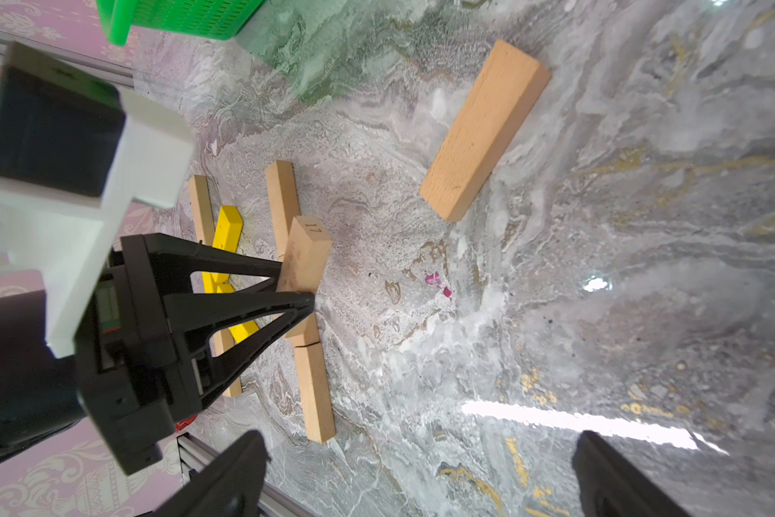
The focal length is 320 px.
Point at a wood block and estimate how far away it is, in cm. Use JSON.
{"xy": [512, 81], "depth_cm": 13.5}
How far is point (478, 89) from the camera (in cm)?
14.5
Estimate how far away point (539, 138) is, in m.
0.144
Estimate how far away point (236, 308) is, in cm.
16.0
